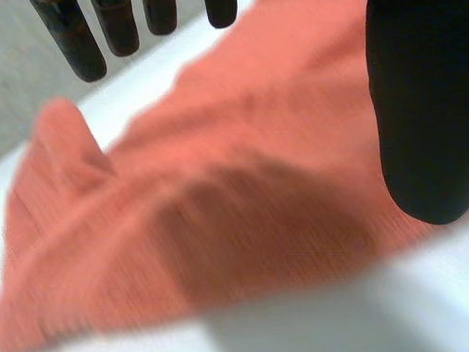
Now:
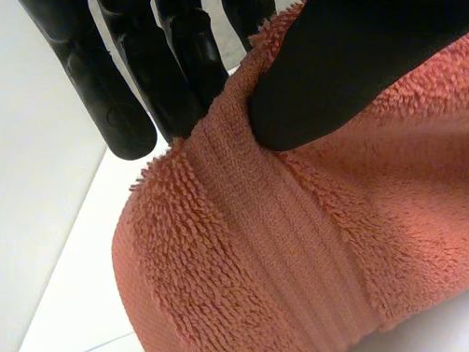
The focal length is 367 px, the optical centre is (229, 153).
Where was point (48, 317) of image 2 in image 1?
out of view
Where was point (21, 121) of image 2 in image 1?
out of view
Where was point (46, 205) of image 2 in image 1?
out of view
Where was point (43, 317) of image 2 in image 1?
out of view
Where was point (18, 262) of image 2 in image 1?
out of view
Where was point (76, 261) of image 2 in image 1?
out of view
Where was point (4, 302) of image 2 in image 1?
out of view
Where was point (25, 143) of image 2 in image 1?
out of view
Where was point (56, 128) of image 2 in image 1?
out of view
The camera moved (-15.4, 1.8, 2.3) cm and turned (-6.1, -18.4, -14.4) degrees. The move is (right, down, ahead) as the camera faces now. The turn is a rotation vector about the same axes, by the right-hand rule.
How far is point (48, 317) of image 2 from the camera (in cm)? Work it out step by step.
Match in image 1: out of view, so can't triangulate
Depth: about 35.1 cm
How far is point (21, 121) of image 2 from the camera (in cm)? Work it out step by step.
Match in image 1: out of view, so can't triangulate
Depth: about 48.9 cm
